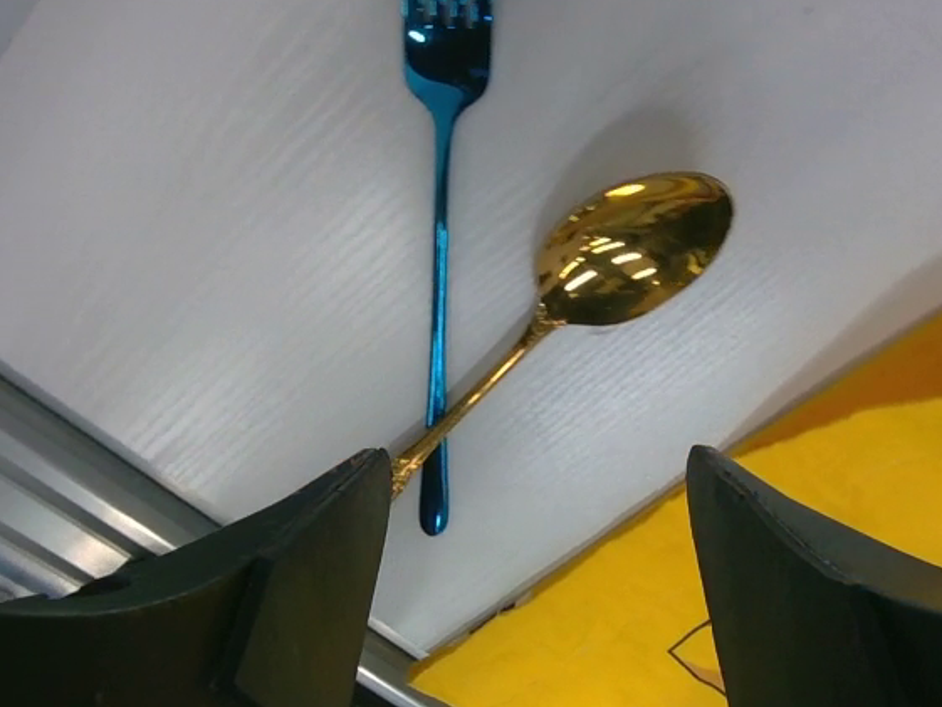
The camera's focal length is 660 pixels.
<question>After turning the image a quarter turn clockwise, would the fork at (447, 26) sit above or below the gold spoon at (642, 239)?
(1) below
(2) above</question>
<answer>2</answer>
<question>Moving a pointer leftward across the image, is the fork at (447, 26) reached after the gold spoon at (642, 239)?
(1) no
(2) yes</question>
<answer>2</answer>
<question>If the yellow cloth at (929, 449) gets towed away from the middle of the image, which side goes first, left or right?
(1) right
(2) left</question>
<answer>1</answer>
